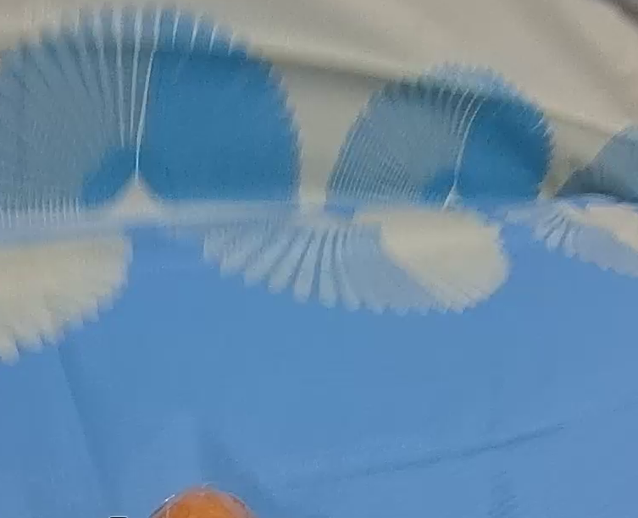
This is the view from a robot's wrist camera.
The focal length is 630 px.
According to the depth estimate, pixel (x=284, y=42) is 18.9 inches from the camera.
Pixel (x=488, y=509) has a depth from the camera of 9.6 inches.
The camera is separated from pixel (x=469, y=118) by 23.0 inches.
